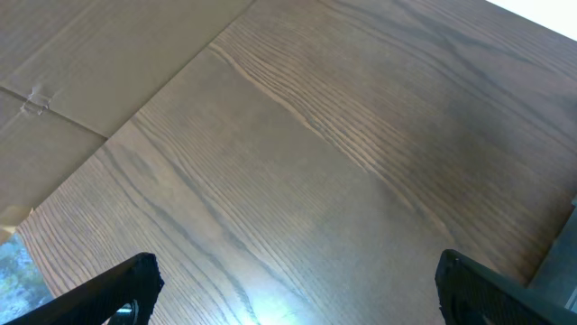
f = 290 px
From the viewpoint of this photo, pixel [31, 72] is 379 mm away.
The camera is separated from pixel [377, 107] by 444 mm.
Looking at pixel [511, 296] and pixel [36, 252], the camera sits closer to pixel [511, 296].
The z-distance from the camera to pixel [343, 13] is 513 mm.
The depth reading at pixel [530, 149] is 387 mm.
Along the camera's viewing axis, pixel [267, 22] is 536 mm out.
